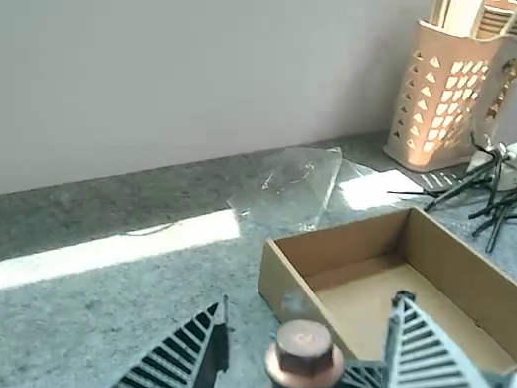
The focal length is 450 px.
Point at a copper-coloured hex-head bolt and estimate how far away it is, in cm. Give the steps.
Pixel: (305, 343)
Edge pixels: (276, 348), (332, 348)
Apparent span = 332 - 276 = 56 px
Physical span ≈ 1.5 cm
Depth = focal length × physical span / apparent span = 450 × 1.5 / 56 = 12.1 cm
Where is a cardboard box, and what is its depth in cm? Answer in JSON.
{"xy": [336, 278], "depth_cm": 38.3}
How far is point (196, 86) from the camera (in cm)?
47.8
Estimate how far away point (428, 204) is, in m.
0.512
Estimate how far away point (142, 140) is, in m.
0.480
